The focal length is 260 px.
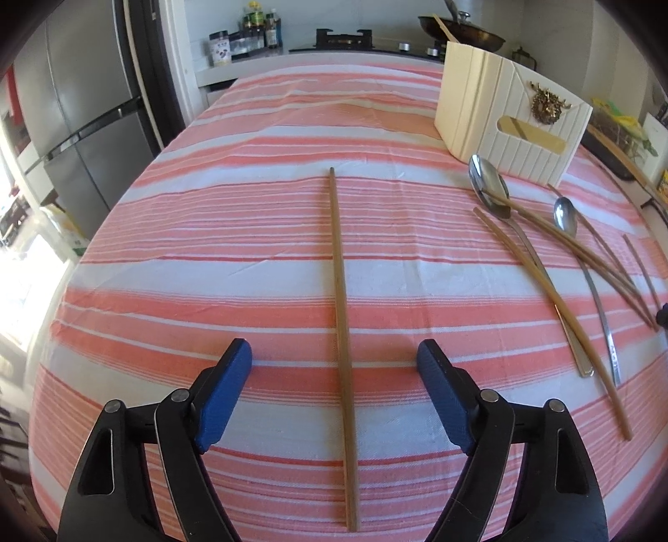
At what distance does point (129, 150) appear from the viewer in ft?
1.929

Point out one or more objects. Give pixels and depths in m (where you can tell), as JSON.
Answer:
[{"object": "white ribbed utensil holder", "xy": [513, 124], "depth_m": 0.171}, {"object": "long wooden chopstick", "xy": [340, 292], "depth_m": 0.139}, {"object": "table", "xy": [208, 233], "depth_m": 0.167}, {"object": "fridge", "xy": [75, 104]}]

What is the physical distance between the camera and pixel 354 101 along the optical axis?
0.320 m

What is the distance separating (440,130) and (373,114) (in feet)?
0.294

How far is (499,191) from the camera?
179 mm

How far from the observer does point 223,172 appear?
0.213m

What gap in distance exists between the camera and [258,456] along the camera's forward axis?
88 millimetres

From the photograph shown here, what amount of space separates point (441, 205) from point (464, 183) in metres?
0.049

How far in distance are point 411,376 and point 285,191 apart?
15.6cm

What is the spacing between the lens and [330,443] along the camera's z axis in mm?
93

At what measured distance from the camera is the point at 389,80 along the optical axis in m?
0.426

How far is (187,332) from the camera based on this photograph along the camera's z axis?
0.123 meters

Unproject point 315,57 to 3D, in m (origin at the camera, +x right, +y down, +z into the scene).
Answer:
(-0.041, -0.535, 0.462)

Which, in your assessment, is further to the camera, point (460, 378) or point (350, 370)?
point (350, 370)

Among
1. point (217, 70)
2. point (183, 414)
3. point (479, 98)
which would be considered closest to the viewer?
point (183, 414)

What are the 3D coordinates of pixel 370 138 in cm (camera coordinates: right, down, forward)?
(4.1, -14.5, 24.4)

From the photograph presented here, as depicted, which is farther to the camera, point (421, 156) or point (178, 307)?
point (421, 156)
